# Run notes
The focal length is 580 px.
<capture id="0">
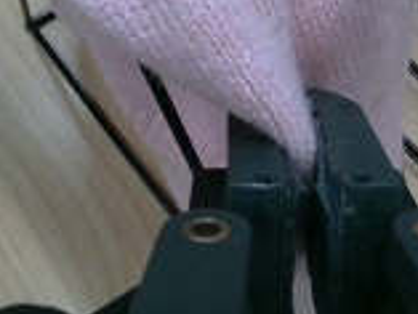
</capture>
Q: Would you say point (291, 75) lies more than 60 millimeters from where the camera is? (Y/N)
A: Y
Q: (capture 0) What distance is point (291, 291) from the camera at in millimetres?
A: 82 millimeters
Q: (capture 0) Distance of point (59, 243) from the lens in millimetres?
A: 231 millimeters
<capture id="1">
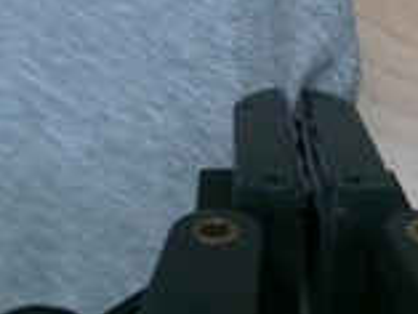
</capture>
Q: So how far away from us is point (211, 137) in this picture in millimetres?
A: 126 millimeters
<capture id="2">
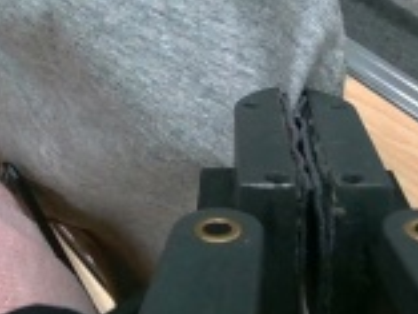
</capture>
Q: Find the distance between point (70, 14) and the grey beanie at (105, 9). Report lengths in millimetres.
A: 10 millimeters
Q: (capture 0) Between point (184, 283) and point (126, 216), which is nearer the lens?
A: point (184, 283)
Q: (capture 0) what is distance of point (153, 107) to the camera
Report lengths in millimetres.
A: 134 millimeters
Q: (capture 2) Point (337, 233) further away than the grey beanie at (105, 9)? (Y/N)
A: N
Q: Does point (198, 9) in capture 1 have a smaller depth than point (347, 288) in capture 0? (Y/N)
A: N
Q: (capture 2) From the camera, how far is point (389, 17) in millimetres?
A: 1385 millimeters
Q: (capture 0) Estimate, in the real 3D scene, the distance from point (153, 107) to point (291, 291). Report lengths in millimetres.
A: 65 millimeters
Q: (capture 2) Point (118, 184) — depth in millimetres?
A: 170 millimeters
